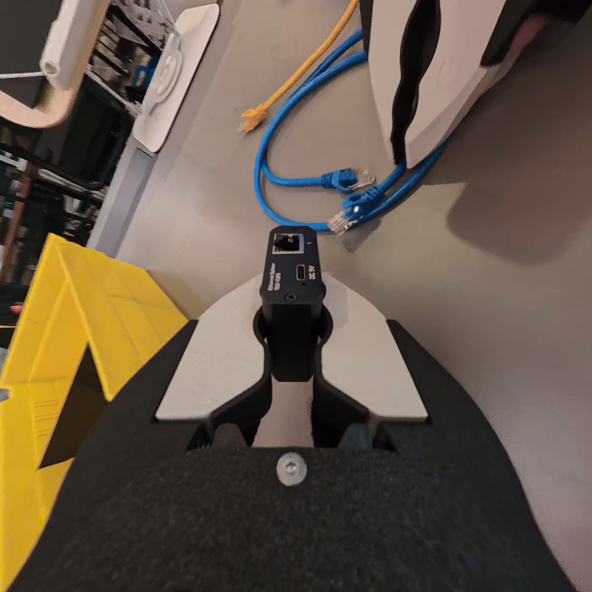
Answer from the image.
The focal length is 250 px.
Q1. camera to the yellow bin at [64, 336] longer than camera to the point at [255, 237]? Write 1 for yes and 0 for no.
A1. 1

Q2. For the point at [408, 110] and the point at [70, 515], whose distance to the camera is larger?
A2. The point at [408, 110].

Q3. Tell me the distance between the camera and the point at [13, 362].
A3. Around 309 mm.

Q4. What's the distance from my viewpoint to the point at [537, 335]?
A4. Around 114 mm.

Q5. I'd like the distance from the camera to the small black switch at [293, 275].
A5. Around 94 mm.

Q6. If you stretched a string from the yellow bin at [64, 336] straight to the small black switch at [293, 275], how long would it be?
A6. Around 394 mm.

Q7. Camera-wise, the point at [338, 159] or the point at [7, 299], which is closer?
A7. The point at [338, 159].

